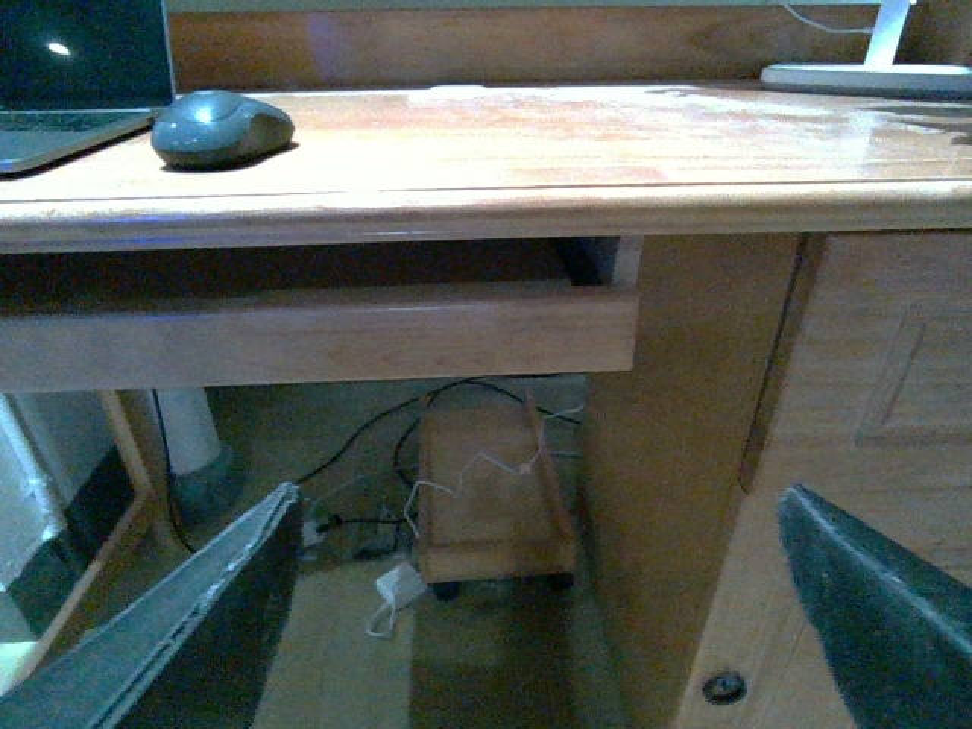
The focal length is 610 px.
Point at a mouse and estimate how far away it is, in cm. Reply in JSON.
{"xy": [220, 128], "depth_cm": 33.3}
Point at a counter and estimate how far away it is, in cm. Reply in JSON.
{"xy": [608, 152], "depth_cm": 38.7}
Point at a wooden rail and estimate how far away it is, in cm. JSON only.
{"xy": [321, 336], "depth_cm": 33.4}
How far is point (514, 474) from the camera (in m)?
1.316
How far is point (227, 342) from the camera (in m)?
0.332
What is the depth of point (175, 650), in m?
0.066
